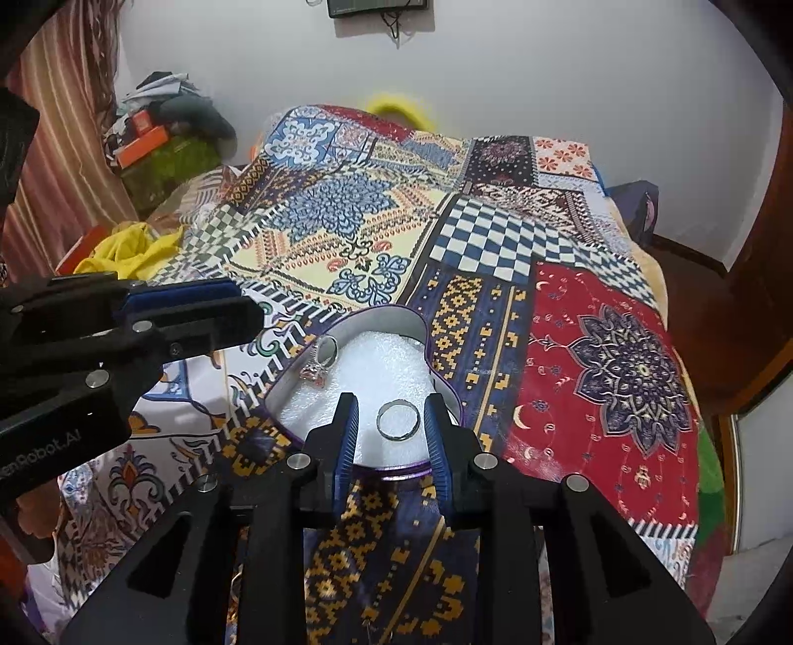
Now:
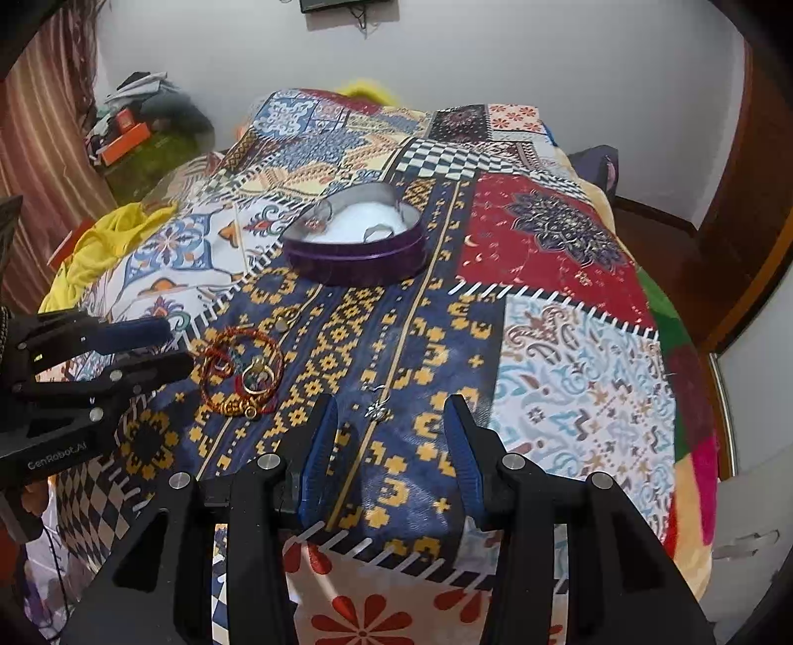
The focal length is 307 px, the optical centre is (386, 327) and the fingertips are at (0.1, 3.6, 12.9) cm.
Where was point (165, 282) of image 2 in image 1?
[136, 417]
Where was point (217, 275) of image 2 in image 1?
[194, 415]
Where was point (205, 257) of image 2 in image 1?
[182, 380]
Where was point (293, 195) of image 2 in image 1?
[292, 287]
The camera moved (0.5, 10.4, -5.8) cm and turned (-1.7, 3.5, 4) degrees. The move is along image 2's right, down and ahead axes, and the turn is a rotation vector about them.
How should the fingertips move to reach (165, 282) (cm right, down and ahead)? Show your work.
Match in image 1: (136, 417)
Lens distortion: too large to triangulate
Depth by eye ≈ 19.5 cm
Right of the camera ≈ -17.4 cm
Down from the camera ≈ -3.6 cm
Offset = (right, down, depth) − fingertips = (-17.4, -3.6, 19.5) − (0.1, 3.6, 12.9) = (-17.5, -7.2, 6.6) cm
Between the fingers? no
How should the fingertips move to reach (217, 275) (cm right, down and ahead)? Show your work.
Match in image 1: (194, 415)
Lens distortion: too large to triangulate
Depth by eye ≈ 21.9 cm
Right of the camera ≈ -13.7 cm
Down from the camera ≈ -4.2 cm
Offset = (right, down, depth) − fingertips = (-13.7, -4.2, 21.9) − (0.1, 3.6, 12.9) = (-13.8, -7.8, 9.0) cm
Between the fingers? no
